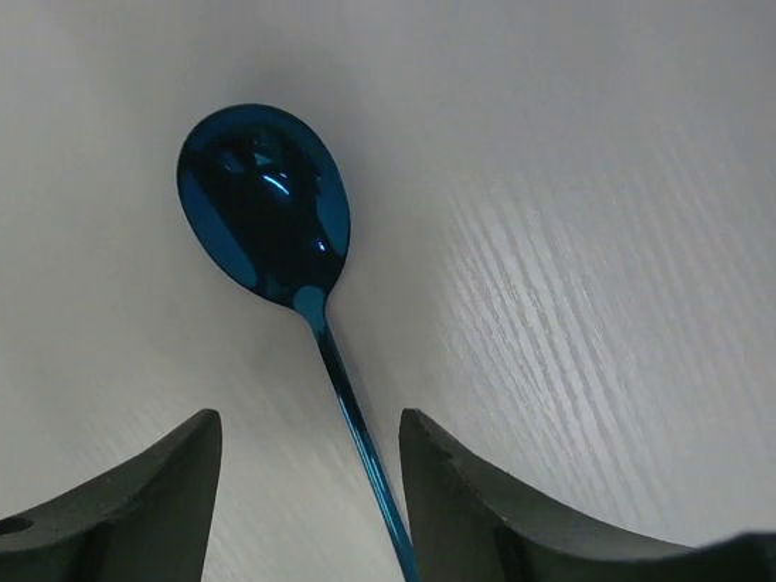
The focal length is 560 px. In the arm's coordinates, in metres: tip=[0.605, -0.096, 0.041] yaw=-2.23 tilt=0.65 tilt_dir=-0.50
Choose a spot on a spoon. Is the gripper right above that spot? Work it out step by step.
Spoon: at (274, 198)
Where the gripper would land: (315, 402)
Error right in the image: about -0.010 m
Error up in the image: about 0.058 m
Image right, in the arm's axes = (cos(yaw), sin(yaw)) = (cos(-2.23), sin(-2.23)) = (-0.612, -0.790)
Image up, in the arm's axes = (-sin(yaw), cos(yaw)) = (0.790, -0.612)
Move = error right * image right + error up * image up = -0.010 * (-0.612, -0.790) + 0.058 * (0.790, -0.612) = (0.052, -0.028) m
New position = tip + move = (0.605, -0.096) + (0.052, -0.028) = (0.657, -0.124) m
Distance to move = sqrt(0.052^2 + (-0.028)^2) = 0.059 m
Lined up (within 0.02 m)? 0.059 >= 0.02, so no
